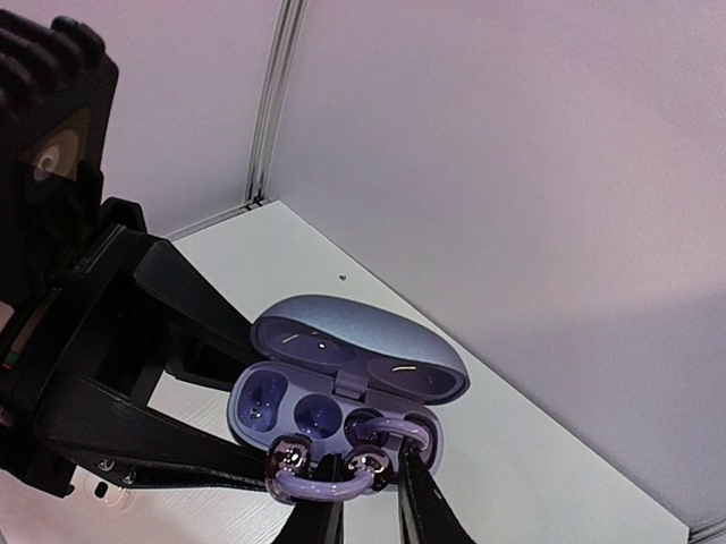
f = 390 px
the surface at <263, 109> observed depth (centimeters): 67.9
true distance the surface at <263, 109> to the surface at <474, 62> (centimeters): 41.2
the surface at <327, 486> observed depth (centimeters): 7.4
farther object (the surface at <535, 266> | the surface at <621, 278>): surface at <535, 266>
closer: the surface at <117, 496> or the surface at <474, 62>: surface at <117, 496>
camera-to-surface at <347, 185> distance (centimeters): 66.4
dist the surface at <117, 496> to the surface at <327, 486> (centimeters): 41.1
